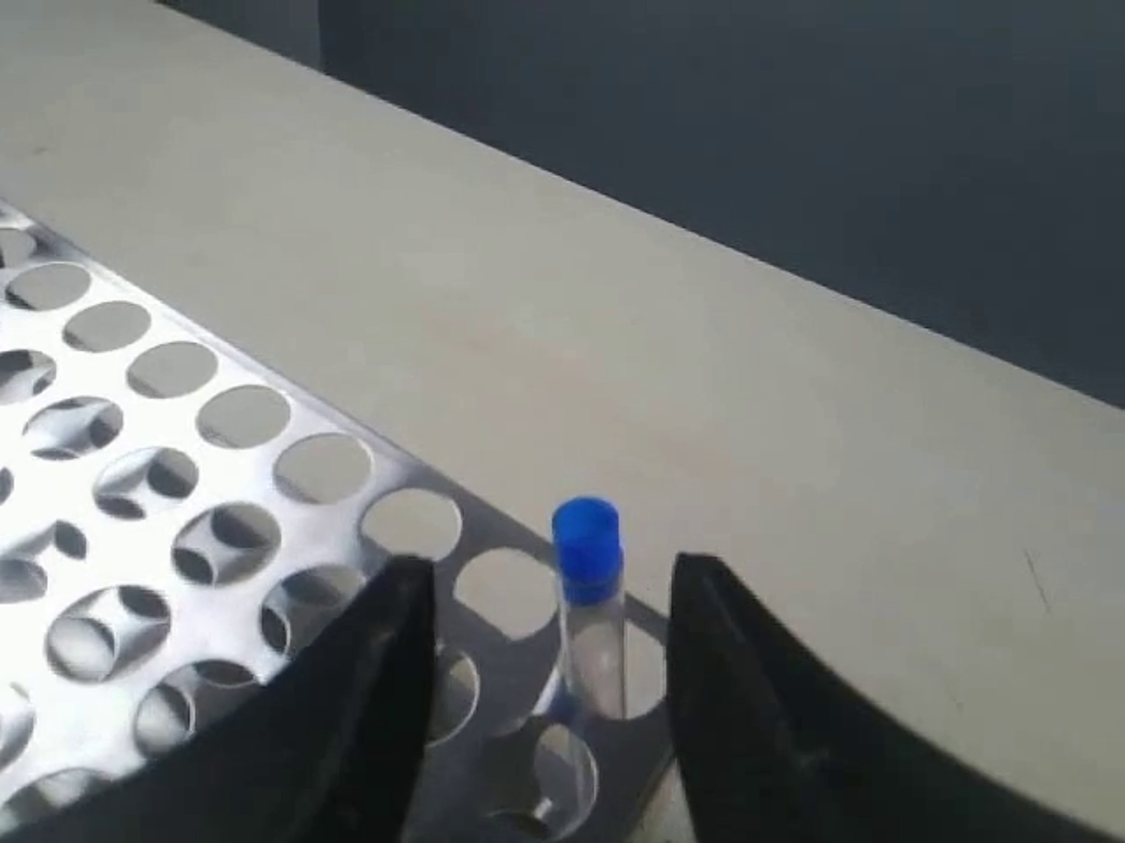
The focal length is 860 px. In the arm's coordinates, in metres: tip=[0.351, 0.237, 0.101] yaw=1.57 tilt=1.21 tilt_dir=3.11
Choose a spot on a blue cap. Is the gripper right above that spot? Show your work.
Blue cap: pixel (584, 525)
Where the gripper would land: (529, 761)
Gap right in the picture ≈ 0.006 m
Gap up in the picture ≈ 0.025 m
Picture right, in the arm's axes = (cos(yaw), sin(yaw)) = (cos(1.57), sin(1.57)) = (0.001, 1.000)
Picture up, in the arm's axes = (-sin(yaw), cos(yaw)) = (-1.000, 0.001)
Move = gap right × picture right + gap up × picture up = 0.006 × (0.001, 1.000) + 0.025 × (-1.000, 0.001) = (-0.025, 0.006) m
New position = tip + move = (0.351, 0.237) + (-0.025, 0.006) = (0.326, 0.243) m
Length of the move = √((-0.025)² + 0.006²) = 0.026 m
Lined up (within 0.02 m)? 0.026 ≥ 0.02, so no
